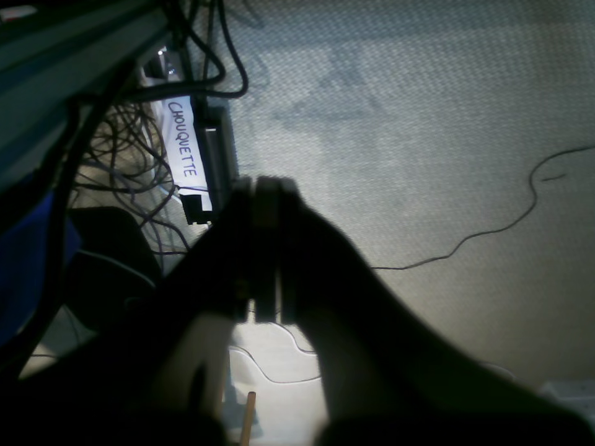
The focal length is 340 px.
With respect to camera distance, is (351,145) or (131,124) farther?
(351,145)

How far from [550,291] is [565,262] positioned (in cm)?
10.1

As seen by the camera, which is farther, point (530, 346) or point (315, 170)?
point (530, 346)

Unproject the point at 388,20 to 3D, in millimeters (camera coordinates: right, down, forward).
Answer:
(150, -337, 577)

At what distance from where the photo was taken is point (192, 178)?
2.141 ft

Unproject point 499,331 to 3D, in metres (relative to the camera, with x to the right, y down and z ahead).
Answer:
(0.605, 0.326, 1.069)

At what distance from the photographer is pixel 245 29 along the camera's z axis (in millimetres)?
566

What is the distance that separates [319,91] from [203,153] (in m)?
0.244

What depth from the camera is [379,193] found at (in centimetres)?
76.7

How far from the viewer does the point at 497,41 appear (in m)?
0.607

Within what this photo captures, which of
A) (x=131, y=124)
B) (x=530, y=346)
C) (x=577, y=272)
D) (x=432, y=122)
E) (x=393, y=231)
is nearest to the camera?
(x=131, y=124)

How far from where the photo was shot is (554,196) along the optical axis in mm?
798

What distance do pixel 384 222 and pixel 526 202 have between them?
0.315 meters

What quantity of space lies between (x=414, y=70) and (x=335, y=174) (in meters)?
0.239

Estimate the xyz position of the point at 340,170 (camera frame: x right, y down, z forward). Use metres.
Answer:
(0.089, -0.111, 0.730)

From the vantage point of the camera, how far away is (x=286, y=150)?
2.275 feet

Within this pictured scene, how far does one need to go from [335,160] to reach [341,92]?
0.137m

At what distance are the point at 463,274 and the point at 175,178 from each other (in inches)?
29.73

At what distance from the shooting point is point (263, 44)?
1.908 ft

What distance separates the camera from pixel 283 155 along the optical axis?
0.700 meters

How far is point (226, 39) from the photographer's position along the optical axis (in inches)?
22.53

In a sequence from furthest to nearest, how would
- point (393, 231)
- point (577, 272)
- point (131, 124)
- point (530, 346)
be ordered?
point (530, 346), point (577, 272), point (393, 231), point (131, 124)

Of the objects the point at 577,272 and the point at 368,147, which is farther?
the point at 577,272
